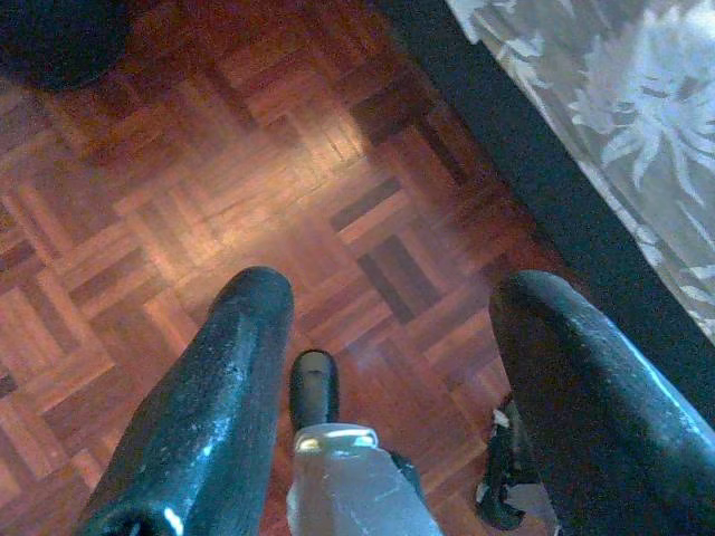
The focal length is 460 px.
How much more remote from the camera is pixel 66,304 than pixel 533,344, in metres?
0.571

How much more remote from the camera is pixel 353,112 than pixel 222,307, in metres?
0.629

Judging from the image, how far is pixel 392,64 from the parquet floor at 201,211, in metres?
0.380

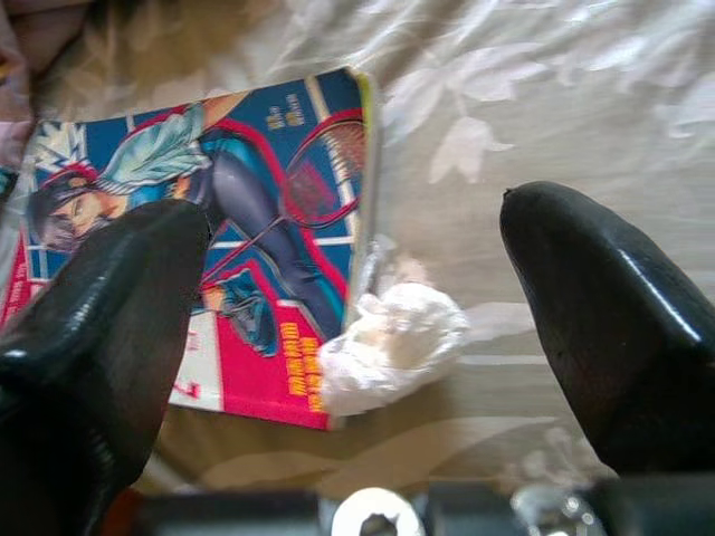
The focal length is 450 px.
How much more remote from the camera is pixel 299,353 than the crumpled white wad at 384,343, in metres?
0.024

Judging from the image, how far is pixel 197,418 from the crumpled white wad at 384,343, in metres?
0.107

